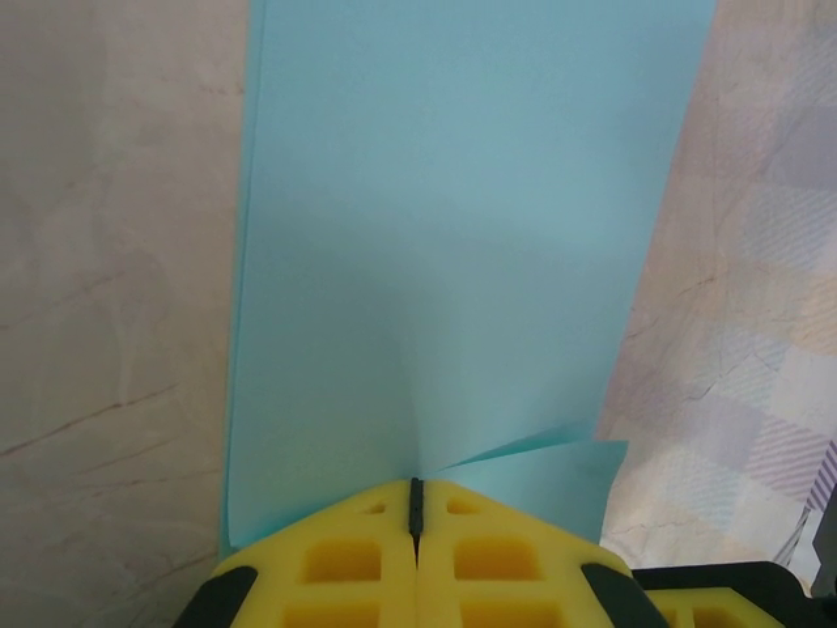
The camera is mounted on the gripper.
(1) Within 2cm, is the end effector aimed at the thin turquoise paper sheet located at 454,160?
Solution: nope
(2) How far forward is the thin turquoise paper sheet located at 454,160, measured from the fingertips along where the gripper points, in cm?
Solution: About 1.1cm along the axis.
